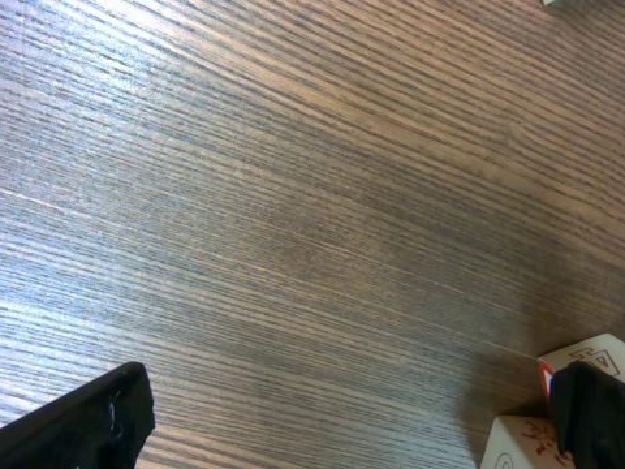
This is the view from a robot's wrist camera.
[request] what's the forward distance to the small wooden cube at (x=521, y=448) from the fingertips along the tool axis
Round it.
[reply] approximately 3 centimeters
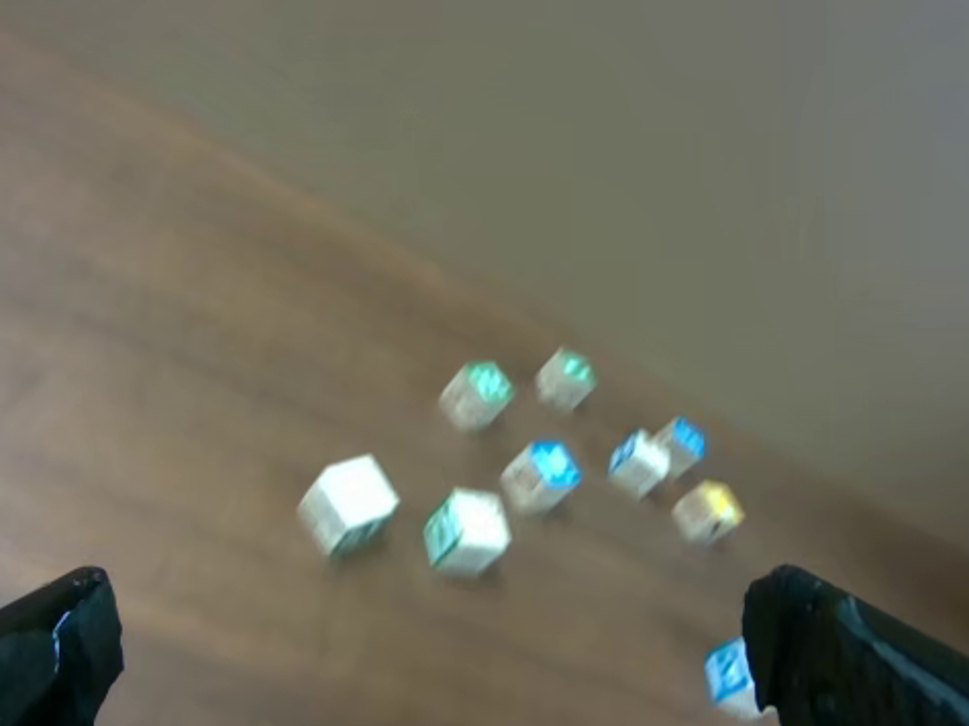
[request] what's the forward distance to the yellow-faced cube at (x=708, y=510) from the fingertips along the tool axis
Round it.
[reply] approximately 32 centimeters
